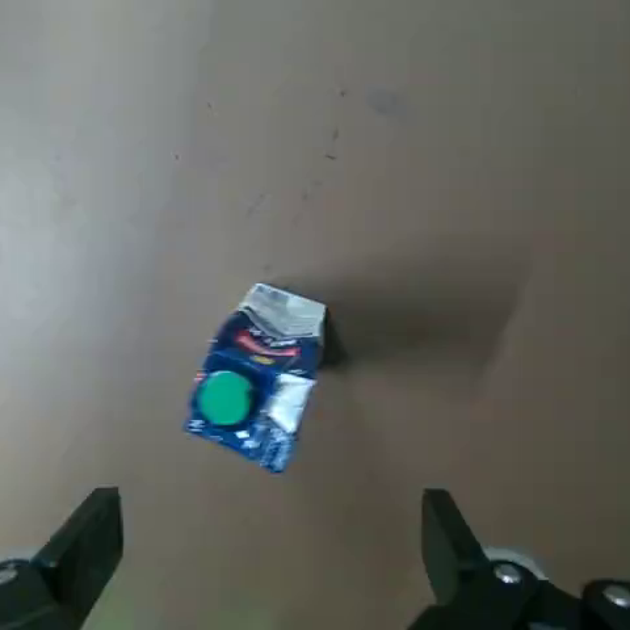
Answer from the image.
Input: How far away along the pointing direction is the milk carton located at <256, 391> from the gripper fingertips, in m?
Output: Around 0.162 m.
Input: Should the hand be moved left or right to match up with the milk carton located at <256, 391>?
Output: Left.
